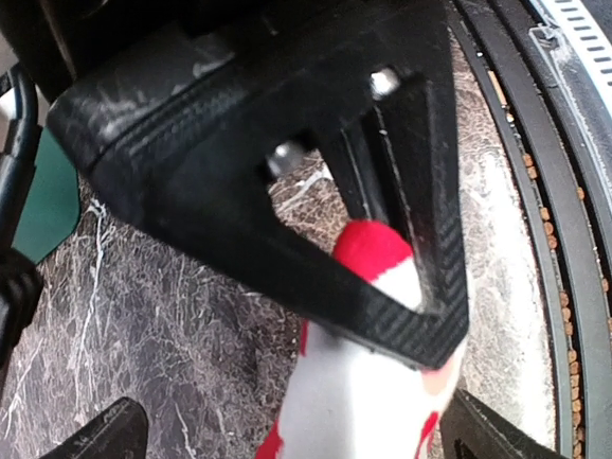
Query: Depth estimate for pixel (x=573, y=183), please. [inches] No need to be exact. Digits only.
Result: 7
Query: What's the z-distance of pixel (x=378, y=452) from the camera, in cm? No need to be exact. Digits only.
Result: 6
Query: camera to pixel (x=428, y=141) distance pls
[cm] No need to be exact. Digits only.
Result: 6
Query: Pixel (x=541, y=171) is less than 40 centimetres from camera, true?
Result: yep
